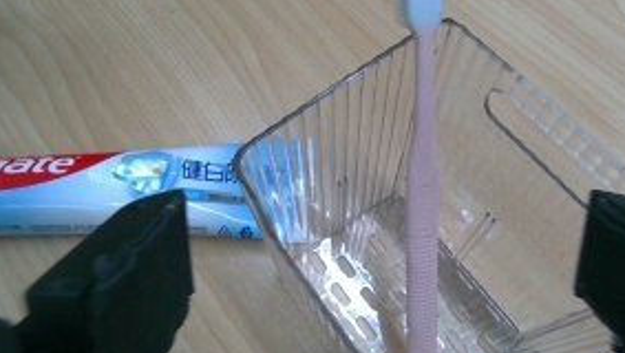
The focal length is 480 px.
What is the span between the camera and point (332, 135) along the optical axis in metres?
0.174

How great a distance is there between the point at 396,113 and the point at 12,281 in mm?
202

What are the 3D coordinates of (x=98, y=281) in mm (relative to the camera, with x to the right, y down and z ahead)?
(-29, 14, 67)

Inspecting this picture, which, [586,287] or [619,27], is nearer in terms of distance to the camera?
[586,287]

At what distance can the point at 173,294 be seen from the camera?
3.43 inches

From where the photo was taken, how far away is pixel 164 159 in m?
0.243

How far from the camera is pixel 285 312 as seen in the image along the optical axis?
230 millimetres

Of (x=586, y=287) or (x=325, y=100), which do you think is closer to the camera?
(x=586, y=287)

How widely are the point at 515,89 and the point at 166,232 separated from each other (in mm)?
120

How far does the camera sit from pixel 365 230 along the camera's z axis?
248 millimetres

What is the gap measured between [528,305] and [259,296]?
0.131 metres

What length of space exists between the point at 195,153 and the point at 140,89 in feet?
0.260

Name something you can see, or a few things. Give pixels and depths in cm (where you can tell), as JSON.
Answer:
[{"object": "clear ribbed plastic holder", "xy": [316, 175]}, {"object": "pink toothbrush", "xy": [420, 144], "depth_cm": 16.5}]

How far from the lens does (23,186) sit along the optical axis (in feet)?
0.749

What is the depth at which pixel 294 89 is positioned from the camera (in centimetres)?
29.6

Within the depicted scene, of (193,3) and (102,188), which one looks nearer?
(102,188)

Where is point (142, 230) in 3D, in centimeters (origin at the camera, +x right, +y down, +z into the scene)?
(-2.8, 0.9, 8.0)

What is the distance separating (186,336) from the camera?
0.226 meters
